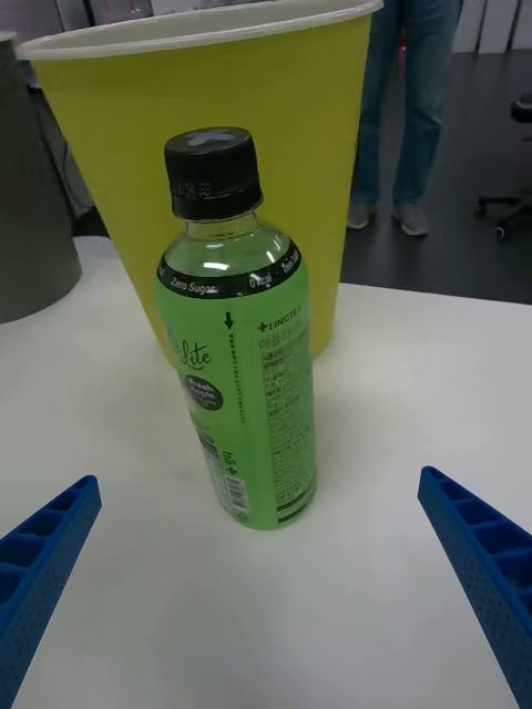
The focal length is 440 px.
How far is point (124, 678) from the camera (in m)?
0.204
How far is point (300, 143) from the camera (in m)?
0.227
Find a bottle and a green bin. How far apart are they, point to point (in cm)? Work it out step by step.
Bottle: at (237, 334), depth ~ 15.6 cm
Green bin: at (294, 144), depth ~ 22.5 cm
Difference across the image ~ 10.6 cm
Depth difference = 22.5 - 15.6 = 6.9 cm
Distance = sqrt(difference across the image**2 + depth difference**2) = sqrt(10.6**2 + 6.9**2) = 12.6 cm
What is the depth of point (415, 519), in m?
0.246
